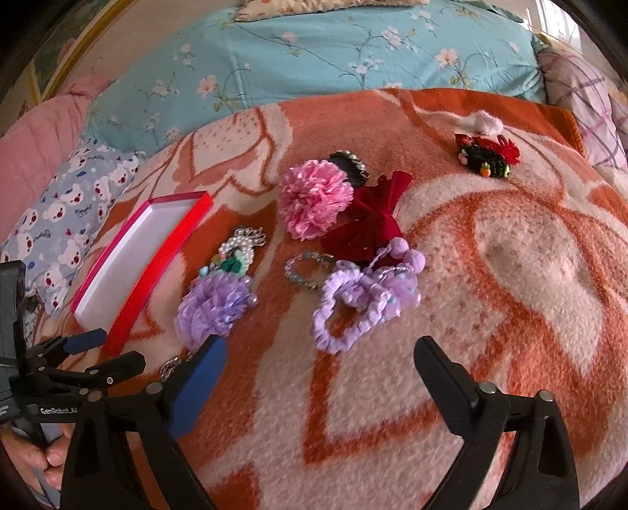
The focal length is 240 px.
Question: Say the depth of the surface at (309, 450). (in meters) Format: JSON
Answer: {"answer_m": 0.112}

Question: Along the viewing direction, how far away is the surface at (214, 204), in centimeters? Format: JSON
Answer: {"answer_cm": 36.4}

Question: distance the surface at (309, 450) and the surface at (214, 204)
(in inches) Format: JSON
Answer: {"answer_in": 14.6}

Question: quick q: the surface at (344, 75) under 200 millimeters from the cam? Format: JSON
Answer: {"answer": false}

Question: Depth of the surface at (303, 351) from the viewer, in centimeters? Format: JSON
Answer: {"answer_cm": 15.9}

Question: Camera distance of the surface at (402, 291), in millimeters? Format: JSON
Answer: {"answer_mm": 148}

